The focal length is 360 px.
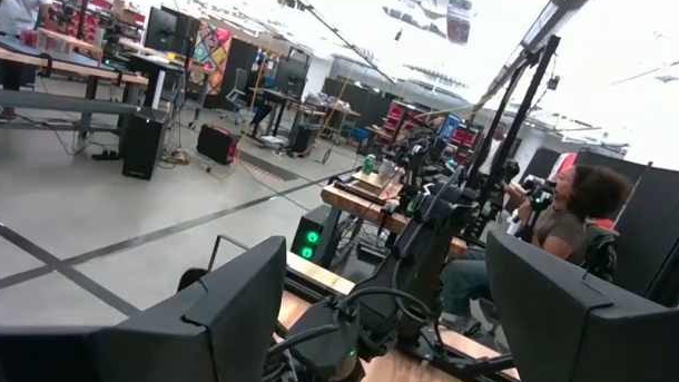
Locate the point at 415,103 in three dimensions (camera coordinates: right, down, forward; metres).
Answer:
(1.162, -1.340, 5.473)

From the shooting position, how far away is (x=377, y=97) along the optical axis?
5578mm

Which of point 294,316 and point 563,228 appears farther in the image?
point 563,228

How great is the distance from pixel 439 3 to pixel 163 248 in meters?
4.309

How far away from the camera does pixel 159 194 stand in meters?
3.216

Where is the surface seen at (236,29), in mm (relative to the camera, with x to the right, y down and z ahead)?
(-1530, -2401, 5347)

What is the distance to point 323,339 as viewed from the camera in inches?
13.31

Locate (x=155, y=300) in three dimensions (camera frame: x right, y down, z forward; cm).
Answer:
(-98.1, 58.1, 192.3)

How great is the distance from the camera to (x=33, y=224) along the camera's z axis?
2189mm

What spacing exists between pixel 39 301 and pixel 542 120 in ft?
18.357

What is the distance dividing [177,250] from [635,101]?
17.898 ft

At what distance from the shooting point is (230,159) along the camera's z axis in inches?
183.34

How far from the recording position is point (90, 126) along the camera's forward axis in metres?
3.428

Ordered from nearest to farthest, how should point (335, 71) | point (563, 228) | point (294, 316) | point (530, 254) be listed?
point (530, 254)
point (294, 316)
point (563, 228)
point (335, 71)

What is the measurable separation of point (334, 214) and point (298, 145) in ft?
12.960

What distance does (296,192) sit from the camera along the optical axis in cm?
454.6

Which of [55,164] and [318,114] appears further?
[318,114]

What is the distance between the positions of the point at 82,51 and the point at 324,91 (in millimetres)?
3282

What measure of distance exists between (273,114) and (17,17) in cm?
345.0

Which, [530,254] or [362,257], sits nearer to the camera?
[530,254]

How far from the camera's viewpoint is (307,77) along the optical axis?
5.674 m

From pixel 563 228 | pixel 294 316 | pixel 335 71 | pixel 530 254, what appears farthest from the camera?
pixel 335 71

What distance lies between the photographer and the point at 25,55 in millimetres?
2516
